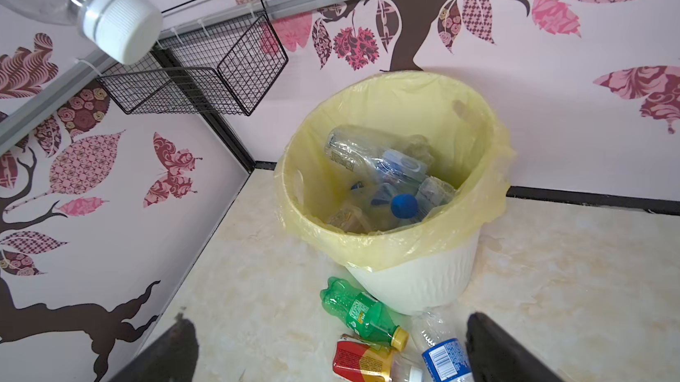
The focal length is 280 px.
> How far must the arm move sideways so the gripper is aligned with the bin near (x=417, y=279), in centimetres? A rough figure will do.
11 centimetres right
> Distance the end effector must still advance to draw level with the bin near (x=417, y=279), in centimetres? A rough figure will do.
19 centimetres
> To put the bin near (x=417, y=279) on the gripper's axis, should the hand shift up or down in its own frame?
down
